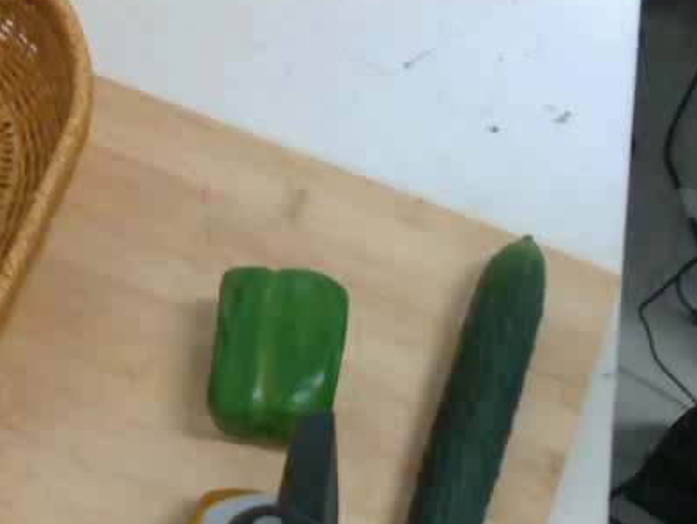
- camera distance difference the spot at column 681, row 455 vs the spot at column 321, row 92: 39.0 cm
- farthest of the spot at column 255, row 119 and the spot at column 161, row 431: The spot at column 255, row 119
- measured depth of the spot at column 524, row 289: 54.6 cm
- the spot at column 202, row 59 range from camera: 65.6 cm
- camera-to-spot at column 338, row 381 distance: 55.7 cm
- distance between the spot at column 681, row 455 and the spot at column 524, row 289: 58.1 cm
